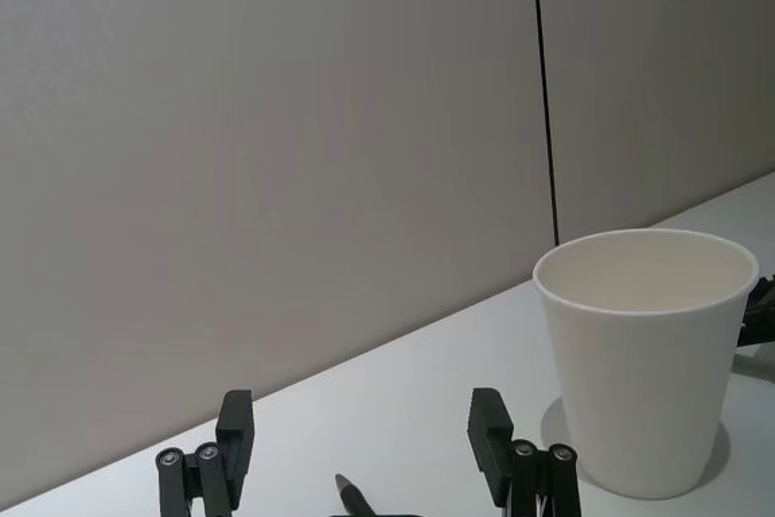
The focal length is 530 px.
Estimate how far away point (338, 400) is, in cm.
39.7
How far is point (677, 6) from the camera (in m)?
0.463
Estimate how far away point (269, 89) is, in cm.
35.5
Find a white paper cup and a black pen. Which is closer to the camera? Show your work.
White paper cup: pixel (647, 362), depth ≈ 21.1 cm
Black pen: pixel (351, 492), depth ≈ 30.3 cm
Compare the depths: 21.1 < 30.3
Closer to the camera: white paper cup
